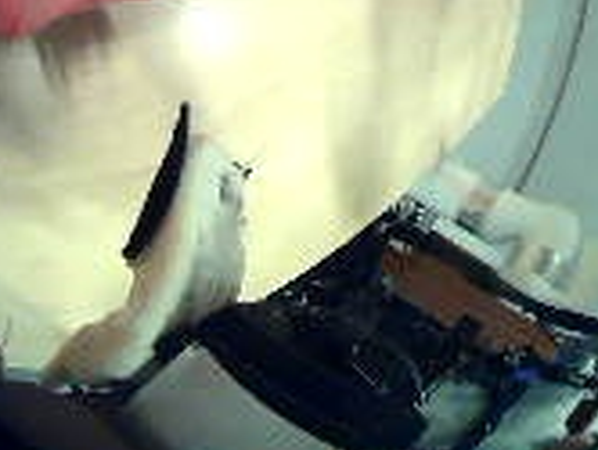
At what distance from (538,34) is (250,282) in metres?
1.155

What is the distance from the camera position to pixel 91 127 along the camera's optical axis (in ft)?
0.379

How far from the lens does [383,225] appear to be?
1.844ft

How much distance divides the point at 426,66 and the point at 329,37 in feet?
0.511

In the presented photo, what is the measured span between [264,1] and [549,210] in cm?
49.9

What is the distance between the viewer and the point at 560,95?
0.720 meters

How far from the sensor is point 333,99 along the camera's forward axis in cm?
18.9

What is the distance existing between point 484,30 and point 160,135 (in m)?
0.441

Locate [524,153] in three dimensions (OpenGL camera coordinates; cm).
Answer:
(102.1, 18.9, -103.7)

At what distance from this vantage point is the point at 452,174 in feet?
1.455

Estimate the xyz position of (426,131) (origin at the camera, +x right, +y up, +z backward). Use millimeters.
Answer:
(171, 110, -336)

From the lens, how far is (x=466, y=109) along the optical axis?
0.399 metres

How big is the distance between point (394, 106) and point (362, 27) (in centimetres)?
10.9

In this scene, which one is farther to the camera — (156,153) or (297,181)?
(297,181)

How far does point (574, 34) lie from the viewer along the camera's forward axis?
1.673ft

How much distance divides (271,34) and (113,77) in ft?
0.286

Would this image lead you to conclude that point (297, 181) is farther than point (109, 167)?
Yes

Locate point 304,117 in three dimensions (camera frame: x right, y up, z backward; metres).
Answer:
(0.003, 0.074, -0.186)

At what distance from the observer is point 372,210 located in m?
0.377

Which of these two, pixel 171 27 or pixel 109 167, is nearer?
pixel 171 27

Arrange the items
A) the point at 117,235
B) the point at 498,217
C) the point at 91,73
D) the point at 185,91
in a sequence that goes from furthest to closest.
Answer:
the point at 498,217 > the point at 117,235 > the point at 185,91 > the point at 91,73

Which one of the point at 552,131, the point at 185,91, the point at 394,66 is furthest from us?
the point at 552,131

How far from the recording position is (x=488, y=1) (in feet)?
0.785
